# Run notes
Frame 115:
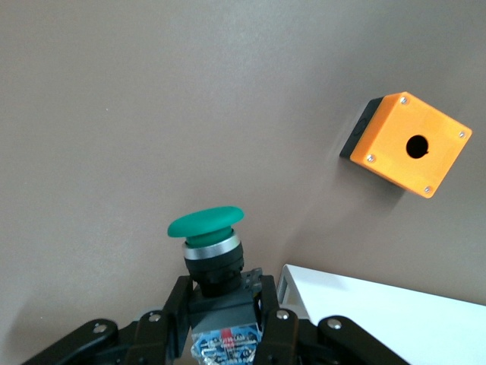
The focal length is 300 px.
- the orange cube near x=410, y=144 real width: 96 mm.
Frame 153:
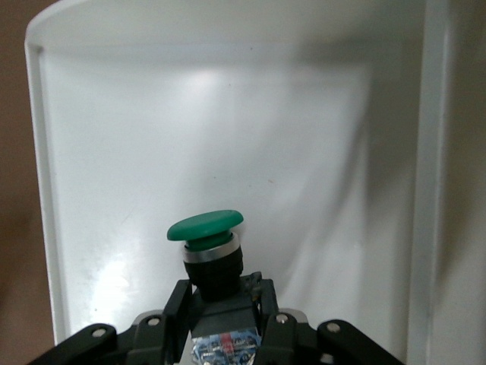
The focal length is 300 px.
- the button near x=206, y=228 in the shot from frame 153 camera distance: 139 mm.
